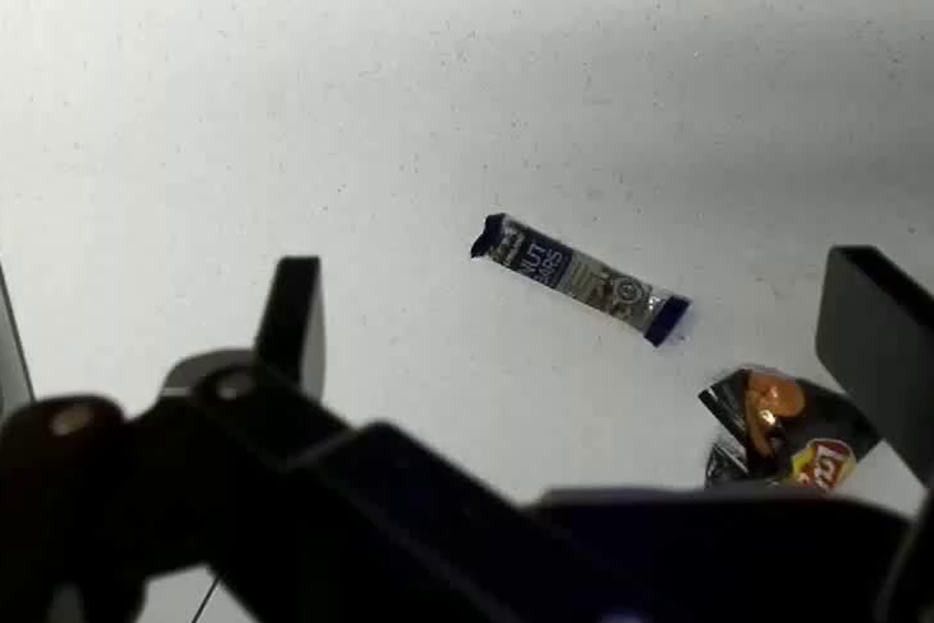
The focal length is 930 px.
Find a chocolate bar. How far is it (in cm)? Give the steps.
Position in the image: (578, 279)
Endpoints: (480, 233), (677, 325)
Size in pixels = √((677 − 480)² + (325 − 233)²) = 217 px
Actual size ≈ 16.6 cm
Distance from the camera = focal length × actual size ÷ size in pixels = 930 × 16.6 ÷ 217 = 71.1 cm
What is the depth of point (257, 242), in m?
0.782
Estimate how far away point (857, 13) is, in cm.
59.7
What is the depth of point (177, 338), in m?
0.845
